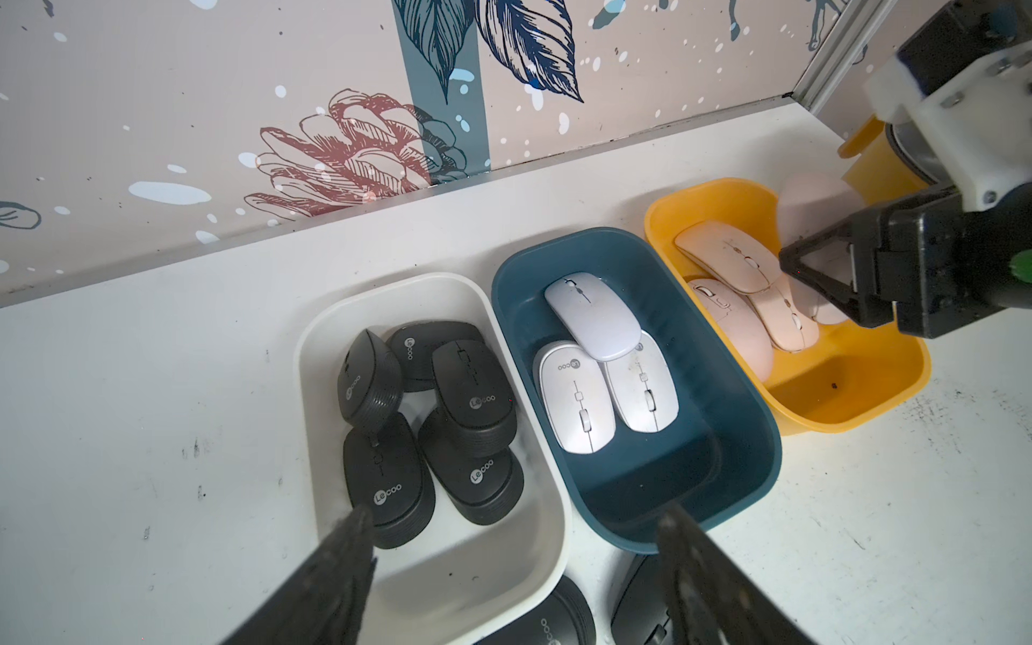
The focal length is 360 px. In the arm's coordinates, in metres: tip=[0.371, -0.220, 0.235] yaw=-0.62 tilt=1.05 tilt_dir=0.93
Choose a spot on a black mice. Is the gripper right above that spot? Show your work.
Black mice: at (557, 623)
Where the gripper would land: (505, 550)
Error right in the image ≈ 0.034 m
Error up in the image ≈ -0.039 m
Image right, in the arm's axes = (cos(yaw), sin(yaw)) = (cos(-0.62), sin(-0.62)) = (0.814, -0.581)
Image up, in the arm's axes = (-sin(yaw), cos(yaw)) = (0.581, 0.814)
Move = error right × image right + error up × image up = 0.034 × (0.814, -0.581) + (-0.039) × (0.581, 0.814) = (0.005, -0.051) m
Target = tip + move = (0.371, -0.220) + (0.005, -0.051) = (0.376, -0.271) m
Length of the move = √(0.005² + (-0.051)²) = 0.051 m
Lined up (within 0.02 m)? 0.051 ≥ 0.02, so no
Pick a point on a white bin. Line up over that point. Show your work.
White bin: at (457, 583)
Where the gripper would land: (505, 550)
Error right in the image ≈ -0.035 m
Error up in the image ≈ -0.019 m
Image right, in the arm's axes = (cos(yaw), sin(yaw)) = (cos(-0.62), sin(-0.62)) = (0.814, -0.581)
Image up, in the arm's axes = (-sin(yaw), cos(yaw)) = (0.581, 0.814)
Move = error right × image right + error up × image up = -0.035 × (0.814, -0.581) + (-0.019) × (0.581, 0.814) = (-0.040, 0.005) m
Target = tip + move = (0.371, -0.220) + (-0.040, 0.005) = (0.331, -0.215) m
Length of the move = √((-0.040)² + 0.005²) = 0.040 m
Lined up to begin with (within 0.02 m)? 0.040 ≥ 0.02, so no
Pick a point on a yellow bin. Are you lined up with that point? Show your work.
Yellow bin: at (836, 384)
Where the gripper would land: (505, 550)
Error right in the image ≈ 0.322 m
Error up in the image ≈ 0.129 m
Image right, in the arm's axes = (cos(yaw), sin(yaw)) = (cos(-0.62), sin(-0.62)) = (0.814, -0.581)
Image up, in the arm's axes = (-sin(yaw), cos(yaw)) = (0.581, 0.814)
Move = error right × image right + error up × image up = 0.322 × (0.814, -0.581) + 0.129 × (0.581, 0.814) = (0.337, -0.082) m
Target = tip + move = (0.371, -0.220) + (0.337, -0.082) = (0.708, -0.302) m
Length of the move = √(0.337² + (-0.082)²) = 0.347 m
Lined up (within 0.02 m)? 0.347 ≥ 0.02, so no
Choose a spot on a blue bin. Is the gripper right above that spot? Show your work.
Blue bin: at (707, 464)
Where the gripper would land: (505, 550)
Error right in the image ≈ 0.173 m
Error up in the image ≈ 0.059 m
Image right, in the arm's axes = (cos(yaw), sin(yaw)) = (cos(-0.62), sin(-0.62)) = (0.814, -0.581)
Image up, in the arm's axes = (-sin(yaw), cos(yaw)) = (0.581, 0.814)
Move = error right × image right + error up × image up = 0.173 × (0.814, -0.581) + 0.059 × (0.581, 0.814) = (0.175, -0.052) m
Target = tip + move = (0.371, -0.220) + (0.175, -0.052) = (0.546, -0.272) m
Length of the move = √(0.175² + (-0.052)²) = 0.183 m
Lined up (within 0.02 m)? 0.183 ≥ 0.02, so no
